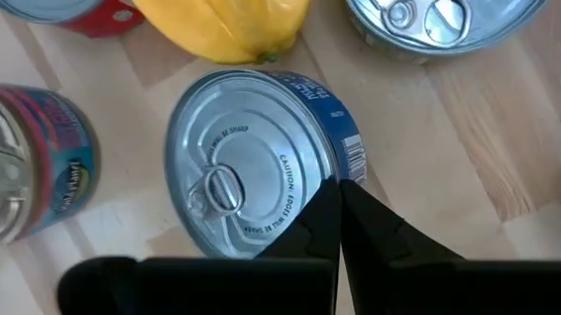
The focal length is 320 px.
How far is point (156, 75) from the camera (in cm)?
17.5
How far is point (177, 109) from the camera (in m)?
0.135
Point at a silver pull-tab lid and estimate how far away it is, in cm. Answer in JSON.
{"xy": [403, 13], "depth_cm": 12.6}
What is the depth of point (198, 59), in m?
0.171
